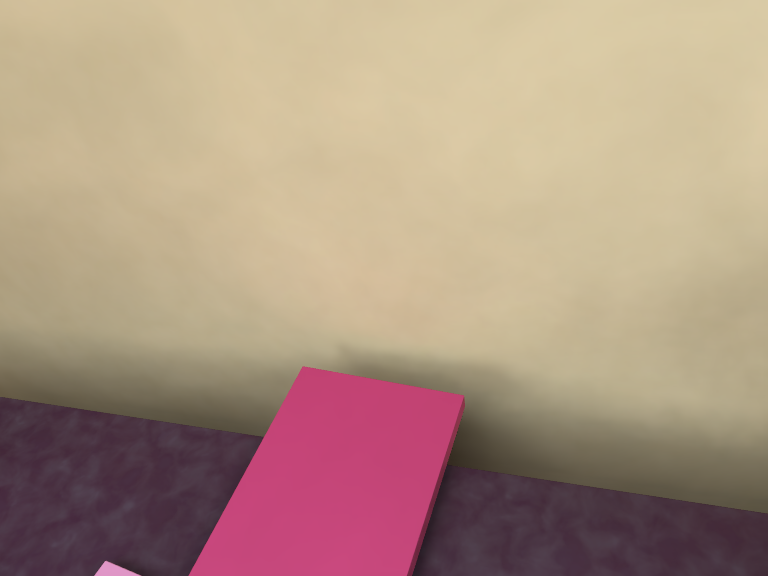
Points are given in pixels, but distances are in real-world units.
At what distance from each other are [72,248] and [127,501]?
503 millimetres

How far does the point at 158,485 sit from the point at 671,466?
0.925m

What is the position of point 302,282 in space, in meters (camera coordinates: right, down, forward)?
(-0.144, -0.010, 1.248)

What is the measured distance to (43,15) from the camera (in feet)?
3.324

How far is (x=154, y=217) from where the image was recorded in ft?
4.046

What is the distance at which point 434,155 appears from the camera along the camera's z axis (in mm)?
1002

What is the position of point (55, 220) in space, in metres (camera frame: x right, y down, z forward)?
(-0.608, -0.125, 1.306)

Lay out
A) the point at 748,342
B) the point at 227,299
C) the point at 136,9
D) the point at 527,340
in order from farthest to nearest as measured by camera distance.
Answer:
1. the point at 227,299
2. the point at 527,340
3. the point at 748,342
4. the point at 136,9

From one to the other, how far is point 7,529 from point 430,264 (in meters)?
0.797

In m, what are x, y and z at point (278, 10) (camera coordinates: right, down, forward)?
(-0.137, -0.360, 0.916)

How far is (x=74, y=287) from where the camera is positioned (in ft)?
4.689

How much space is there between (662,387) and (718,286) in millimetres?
238

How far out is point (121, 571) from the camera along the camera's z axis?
101.9cm

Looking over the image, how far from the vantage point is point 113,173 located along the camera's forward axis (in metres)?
1.187

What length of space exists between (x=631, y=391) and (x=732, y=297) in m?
0.261

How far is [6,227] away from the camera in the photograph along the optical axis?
4.450ft

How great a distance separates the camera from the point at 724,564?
950mm

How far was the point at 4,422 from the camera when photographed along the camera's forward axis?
1300 millimetres

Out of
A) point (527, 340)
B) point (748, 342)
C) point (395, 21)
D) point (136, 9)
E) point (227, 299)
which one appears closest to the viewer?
point (395, 21)

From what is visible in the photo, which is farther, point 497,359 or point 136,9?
point 497,359

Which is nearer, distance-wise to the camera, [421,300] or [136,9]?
[136,9]

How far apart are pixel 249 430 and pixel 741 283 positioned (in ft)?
3.536

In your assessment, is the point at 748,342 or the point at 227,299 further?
the point at 227,299
